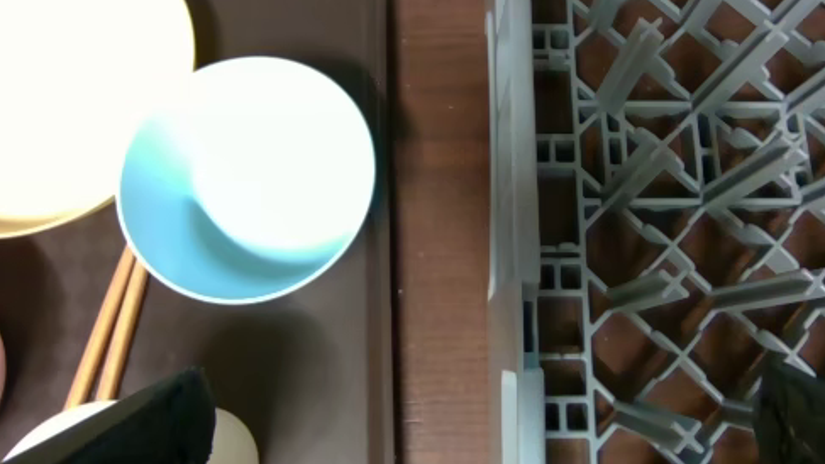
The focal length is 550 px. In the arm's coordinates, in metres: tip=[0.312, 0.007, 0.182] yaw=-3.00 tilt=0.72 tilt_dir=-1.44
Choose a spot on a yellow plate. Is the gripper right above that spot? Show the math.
Yellow plate: pixel (46, 71)
Where the gripper would land: (468, 389)
Gap right in the image ≈ -0.242 m
Gap up in the image ≈ 0.170 m
Image right, in the arm's axes = (cos(yaw), sin(yaw)) = (cos(-3.00), sin(-3.00)) = (-0.990, -0.141)
Image up, in the arm's axes = (-sin(yaw), cos(yaw)) = (0.141, -0.990)
Move = gap right × image right + gap up × image up = -0.242 × (-0.990, -0.141) + 0.170 × (0.141, -0.990) = (0.264, -0.134) m
New position = tip + move = (0.312, 0.007) + (0.264, -0.134) = (0.576, -0.127) m
Length of the move = √(0.264² + (-0.134)²) = 0.296 m
Lined up (within 0.02 m)? 0.296 ≥ 0.02, so no
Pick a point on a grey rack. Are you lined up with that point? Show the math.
Grey rack: pixel (749, 165)
Where the gripper would land: (468, 389)
Gap right in the image ≈ 0.122 m
Gap up in the image ≈ 0.095 m
Image right, in the arm's axes = (cos(yaw), sin(yaw)) = (cos(-3.00), sin(-3.00)) = (-0.990, -0.141)
Image up, in the arm's axes = (-sin(yaw), cos(yaw)) = (0.141, -0.990)
Move = gap right × image right + gap up × image up = 0.122 × (-0.990, -0.141) + 0.095 × (0.141, -0.990) = (-0.107, -0.111) m
New position = tip + move = (0.312, 0.007) + (-0.107, -0.111) = (0.205, -0.104) m
Length of the move = √((-0.107)² + (-0.111)²) = 0.154 m
Lined up (within 0.02 m)? 0.154 ≥ 0.02, so no
